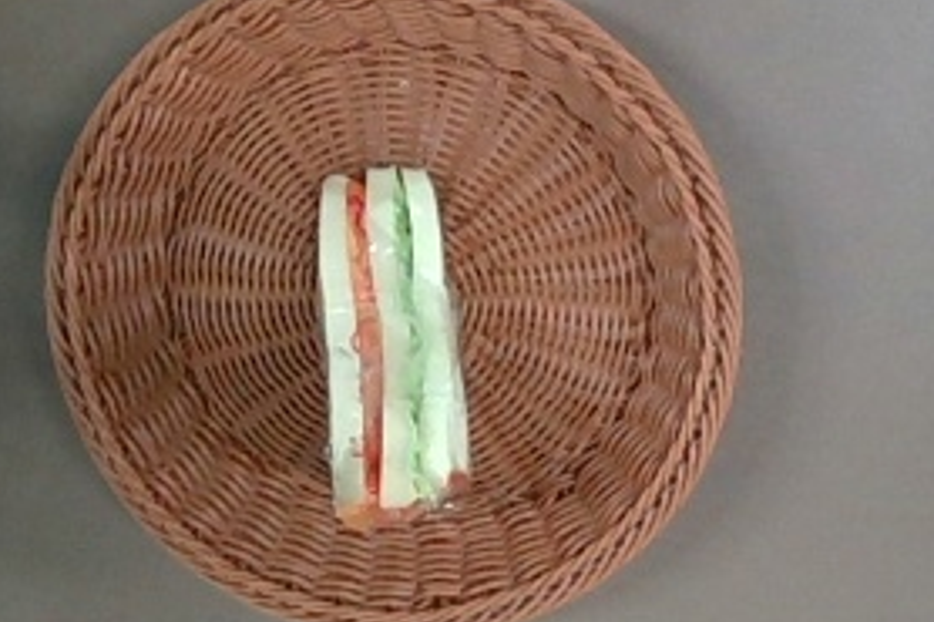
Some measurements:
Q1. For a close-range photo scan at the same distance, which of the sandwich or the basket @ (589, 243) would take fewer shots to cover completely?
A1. the sandwich

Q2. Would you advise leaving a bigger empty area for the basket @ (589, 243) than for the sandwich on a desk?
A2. yes

